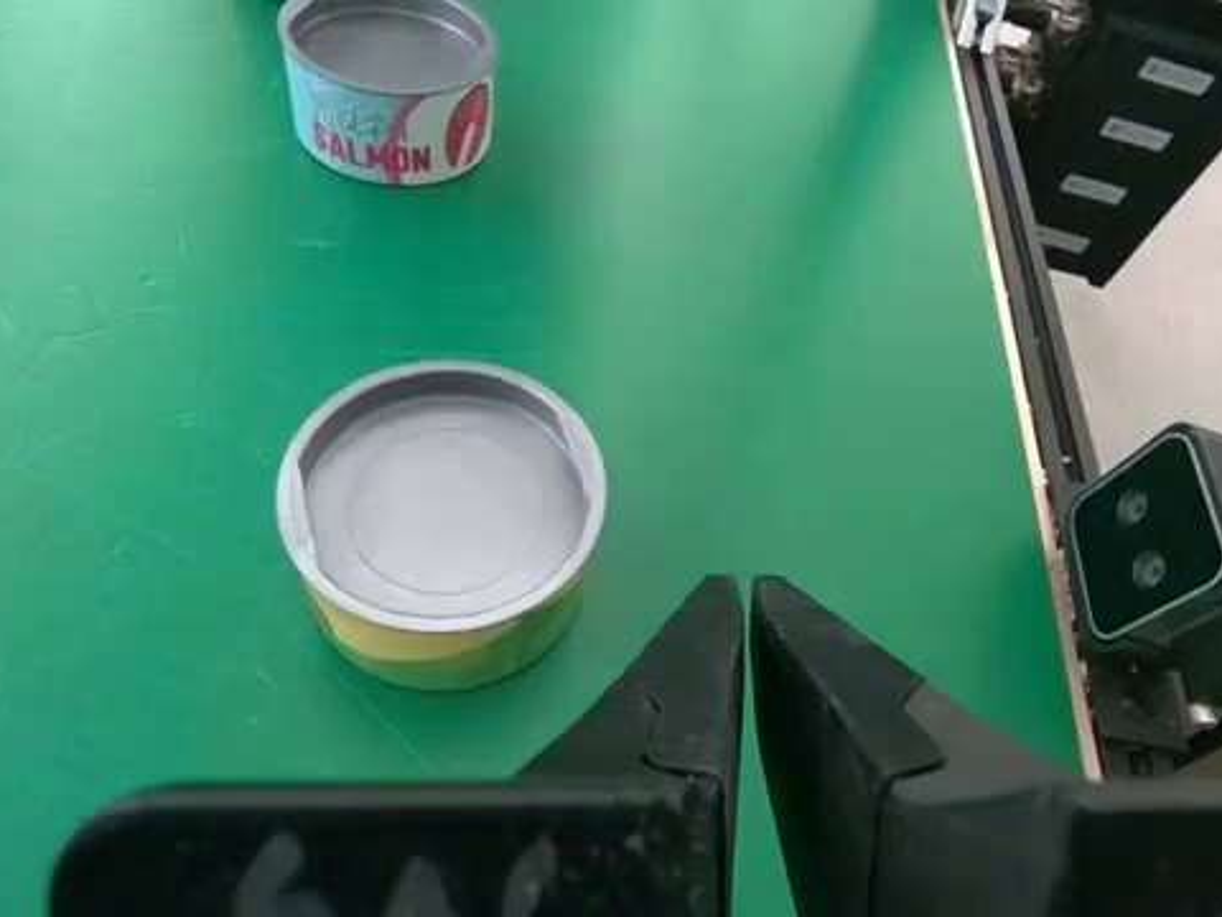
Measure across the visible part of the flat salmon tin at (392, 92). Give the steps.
True size: about 6.0 cm
Opposite edges: (288, 92), (492, 92)
Size in pixels = 492 - 288 = 204 px
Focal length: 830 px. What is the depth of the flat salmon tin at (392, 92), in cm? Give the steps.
Distance from the camera = focal length * true size / size in pixels = 830 * 6.0 / 204 = 24.4 cm
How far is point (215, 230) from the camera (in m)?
0.234
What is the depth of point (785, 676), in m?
0.083
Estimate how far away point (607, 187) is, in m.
0.288
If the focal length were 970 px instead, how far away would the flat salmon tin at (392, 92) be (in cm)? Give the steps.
Distance from the camera = focal length * true size / size in pixels = 970 * 6.0 / 204 = 28.5 cm
